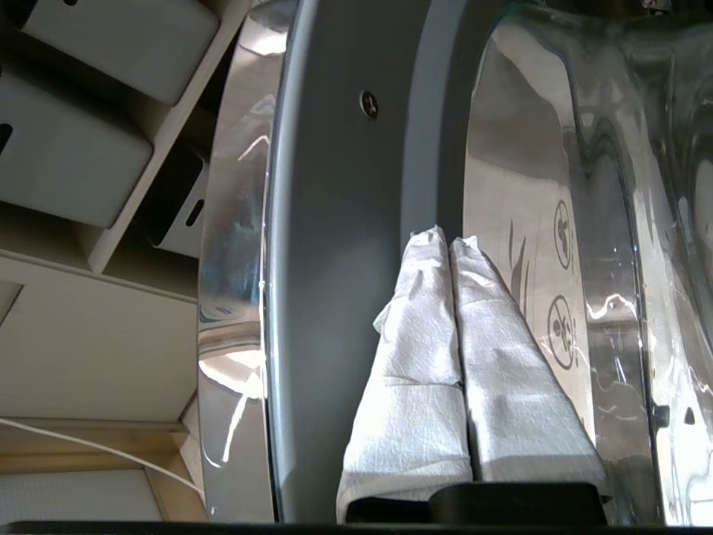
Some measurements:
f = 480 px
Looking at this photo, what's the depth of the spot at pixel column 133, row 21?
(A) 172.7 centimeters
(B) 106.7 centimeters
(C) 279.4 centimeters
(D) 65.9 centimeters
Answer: (B)
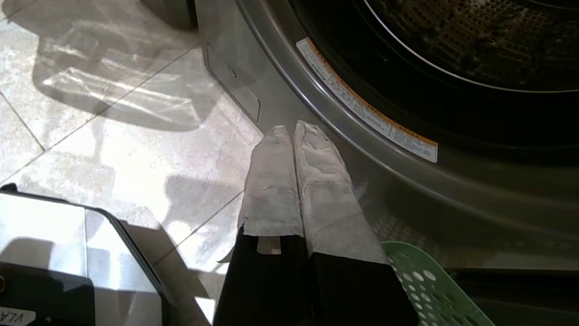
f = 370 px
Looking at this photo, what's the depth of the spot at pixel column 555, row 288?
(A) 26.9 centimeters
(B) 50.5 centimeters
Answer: (B)
